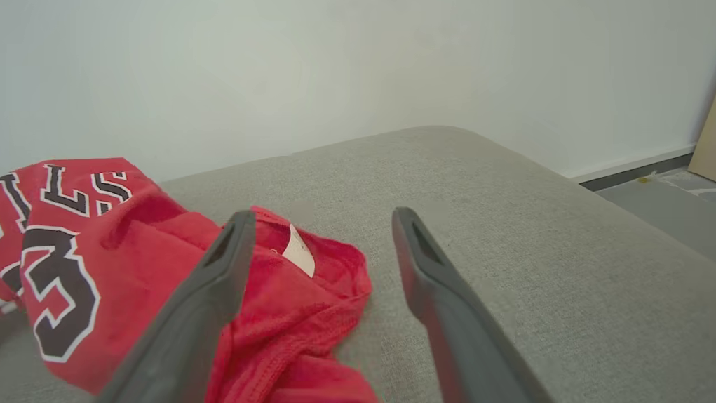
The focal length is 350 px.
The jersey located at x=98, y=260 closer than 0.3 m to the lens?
Yes.
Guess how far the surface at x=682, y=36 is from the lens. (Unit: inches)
31 in, roughly.
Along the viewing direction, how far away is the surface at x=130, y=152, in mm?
That's 583 mm.
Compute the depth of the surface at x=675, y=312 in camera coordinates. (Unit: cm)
22 cm from the camera.
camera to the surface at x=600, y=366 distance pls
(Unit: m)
Maybe 0.19 m.
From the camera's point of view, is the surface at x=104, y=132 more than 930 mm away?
No.
